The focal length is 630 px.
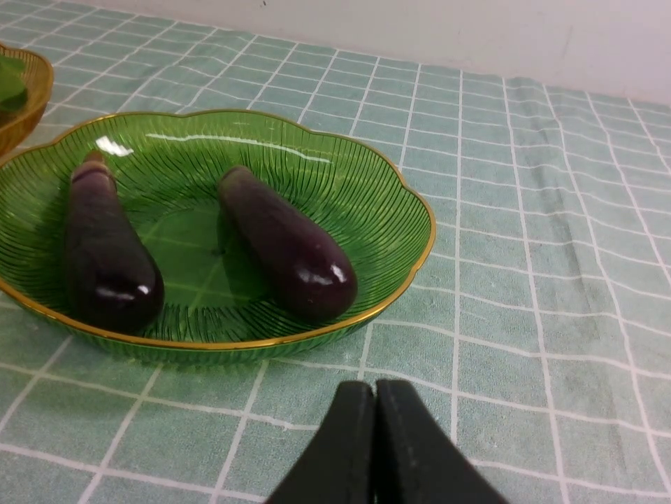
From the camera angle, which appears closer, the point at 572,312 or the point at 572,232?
the point at 572,312

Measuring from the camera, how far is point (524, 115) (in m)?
0.65

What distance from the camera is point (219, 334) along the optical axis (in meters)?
0.34

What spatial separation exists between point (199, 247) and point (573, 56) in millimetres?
531

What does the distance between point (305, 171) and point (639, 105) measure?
456mm

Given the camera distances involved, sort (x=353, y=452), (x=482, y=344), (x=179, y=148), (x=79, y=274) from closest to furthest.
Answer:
(x=353, y=452)
(x=79, y=274)
(x=482, y=344)
(x=179, y=148)

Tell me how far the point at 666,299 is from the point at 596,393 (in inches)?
4.61

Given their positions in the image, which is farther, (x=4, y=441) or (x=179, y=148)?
(x=179, y=148)

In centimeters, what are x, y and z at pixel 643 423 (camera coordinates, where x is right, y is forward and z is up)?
(15.4, 31.2, -8.6)

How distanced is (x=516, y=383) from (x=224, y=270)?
179mm

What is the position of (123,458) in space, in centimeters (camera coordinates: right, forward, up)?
(-8.9, 26.9, -8.7)

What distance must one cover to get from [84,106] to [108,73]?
87mm

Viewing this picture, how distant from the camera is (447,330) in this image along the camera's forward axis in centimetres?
35.6

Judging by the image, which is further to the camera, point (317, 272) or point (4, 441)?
point (317, 272)

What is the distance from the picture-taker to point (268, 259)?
13.36 inches

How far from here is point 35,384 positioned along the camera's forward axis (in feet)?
0.97

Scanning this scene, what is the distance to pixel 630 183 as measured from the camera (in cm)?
54.2

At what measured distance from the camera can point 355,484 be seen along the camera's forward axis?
0.261 feet

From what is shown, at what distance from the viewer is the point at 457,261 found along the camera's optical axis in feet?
1.36

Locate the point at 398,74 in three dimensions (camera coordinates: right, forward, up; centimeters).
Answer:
(7.1, 71.6, 19.9)

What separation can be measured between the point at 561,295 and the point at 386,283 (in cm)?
12.2

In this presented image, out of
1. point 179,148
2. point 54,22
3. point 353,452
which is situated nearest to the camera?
point 353,452

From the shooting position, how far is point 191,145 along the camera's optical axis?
1.487 ft
